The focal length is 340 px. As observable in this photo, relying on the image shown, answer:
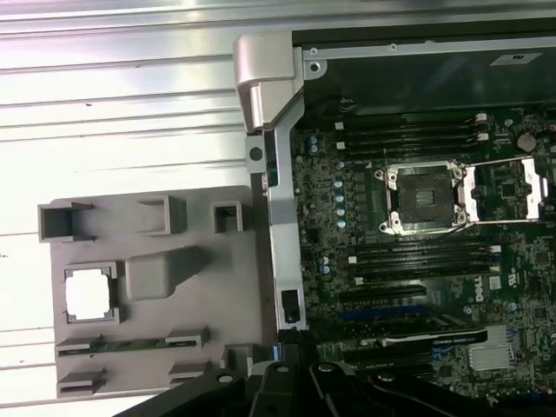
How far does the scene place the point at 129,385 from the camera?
35.9cm

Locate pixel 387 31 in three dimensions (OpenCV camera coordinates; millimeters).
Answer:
(69, -113, 212)

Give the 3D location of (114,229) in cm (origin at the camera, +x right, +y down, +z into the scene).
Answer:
(-17.5, 1.8, 36.5)

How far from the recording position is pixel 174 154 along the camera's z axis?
37.6 centimetres

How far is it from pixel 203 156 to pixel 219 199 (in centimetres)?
5.1

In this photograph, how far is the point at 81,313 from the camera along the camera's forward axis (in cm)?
34.7

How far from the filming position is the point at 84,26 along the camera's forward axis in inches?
14.93

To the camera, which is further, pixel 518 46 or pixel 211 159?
pixel 211 159

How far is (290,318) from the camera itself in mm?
205

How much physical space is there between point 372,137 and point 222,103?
0.547ft

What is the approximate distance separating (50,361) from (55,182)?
0.637 ft

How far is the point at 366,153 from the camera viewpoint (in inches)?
14.15

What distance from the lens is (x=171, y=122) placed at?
14.88 inches

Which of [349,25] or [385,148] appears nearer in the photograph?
[385,148]

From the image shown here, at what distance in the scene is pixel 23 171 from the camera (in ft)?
1.22

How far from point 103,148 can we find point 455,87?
357 millimetres

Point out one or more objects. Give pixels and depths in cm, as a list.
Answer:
- cpu (89, 293): 34.8 cm
- tray (218, 291): 36.6 cm
